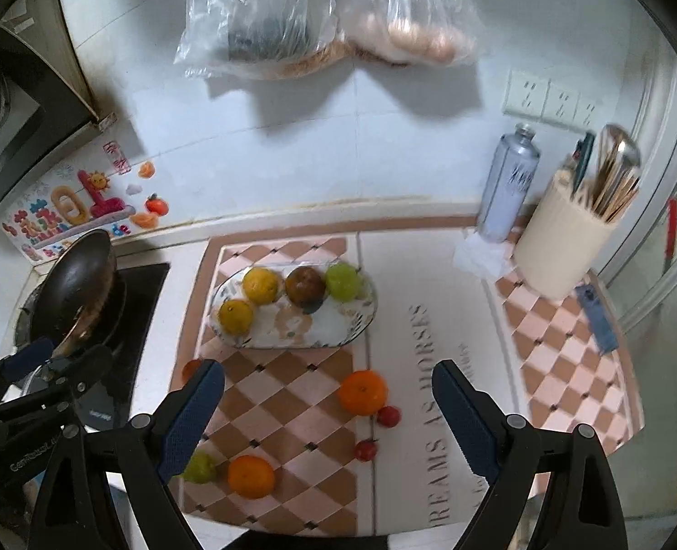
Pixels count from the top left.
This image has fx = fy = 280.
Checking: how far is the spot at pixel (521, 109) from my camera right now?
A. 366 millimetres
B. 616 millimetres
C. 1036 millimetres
A
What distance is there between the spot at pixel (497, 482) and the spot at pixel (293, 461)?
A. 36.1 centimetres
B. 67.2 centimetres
A
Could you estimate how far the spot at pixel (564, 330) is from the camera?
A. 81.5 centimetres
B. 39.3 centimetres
B
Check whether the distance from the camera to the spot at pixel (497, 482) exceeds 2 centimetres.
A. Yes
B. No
A
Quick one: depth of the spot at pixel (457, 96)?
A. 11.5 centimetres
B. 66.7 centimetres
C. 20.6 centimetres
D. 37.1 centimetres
D
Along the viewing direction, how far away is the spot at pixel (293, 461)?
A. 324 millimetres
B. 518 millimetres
A
